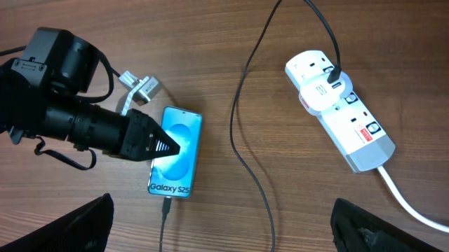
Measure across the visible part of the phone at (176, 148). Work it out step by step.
Physical size ≈ 14.0 cm
Opposite edges: (168, 195), (183, 109)
Size in pixels = √((183 - 168)² + (195 - 109)²) = 87 px
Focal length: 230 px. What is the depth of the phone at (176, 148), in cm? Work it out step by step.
Distance = focal length · physical size / size in pixels = 230 · 14.0 / 87 = 37.0 cm
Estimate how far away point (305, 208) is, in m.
0.343
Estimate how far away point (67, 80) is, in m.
0.254
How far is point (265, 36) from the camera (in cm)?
42.6
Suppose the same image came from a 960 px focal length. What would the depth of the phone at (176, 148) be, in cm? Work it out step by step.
Distance = focal length · physical size / size in pixels = 960 · 14.0 / 87 = 154.5 cm
